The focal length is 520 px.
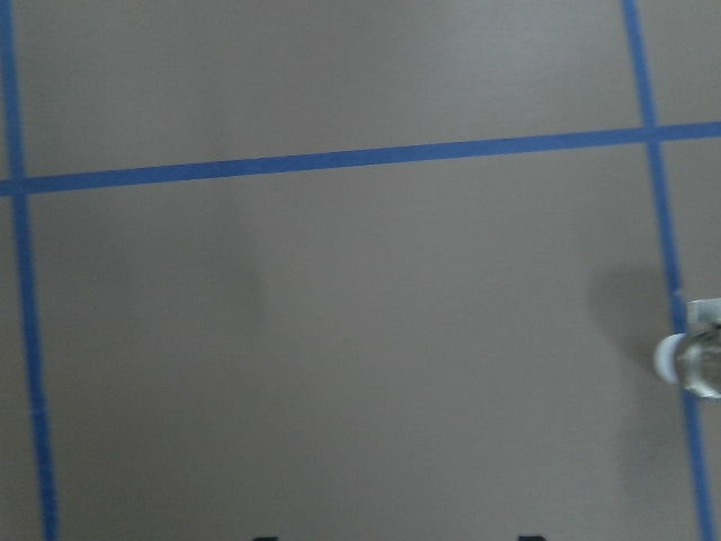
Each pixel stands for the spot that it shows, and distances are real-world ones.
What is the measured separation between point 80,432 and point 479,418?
0.799 ft

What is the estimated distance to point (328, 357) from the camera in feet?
1.053

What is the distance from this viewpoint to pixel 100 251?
32.1 centimetres

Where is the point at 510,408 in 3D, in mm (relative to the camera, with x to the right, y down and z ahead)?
(92, 83, 320)

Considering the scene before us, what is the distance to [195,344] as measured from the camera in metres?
0.320

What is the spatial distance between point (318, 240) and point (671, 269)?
0.722ft

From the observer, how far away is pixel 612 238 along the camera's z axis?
0.324 meters

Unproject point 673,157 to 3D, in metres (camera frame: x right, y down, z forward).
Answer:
(0.196, -0.072, 0.326)

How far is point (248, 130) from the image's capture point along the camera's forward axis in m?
0.325

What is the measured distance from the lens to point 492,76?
328 mm

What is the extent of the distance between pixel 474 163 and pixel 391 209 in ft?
0.194

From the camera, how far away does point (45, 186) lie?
32.3 cm

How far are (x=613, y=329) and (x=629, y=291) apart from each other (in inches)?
1.01

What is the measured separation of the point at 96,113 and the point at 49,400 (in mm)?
179

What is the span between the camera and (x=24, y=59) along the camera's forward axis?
325mm

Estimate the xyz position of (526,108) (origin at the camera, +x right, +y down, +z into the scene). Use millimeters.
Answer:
(104, -103, 327)

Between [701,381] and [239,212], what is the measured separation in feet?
0.987

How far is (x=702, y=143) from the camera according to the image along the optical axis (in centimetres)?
32.6
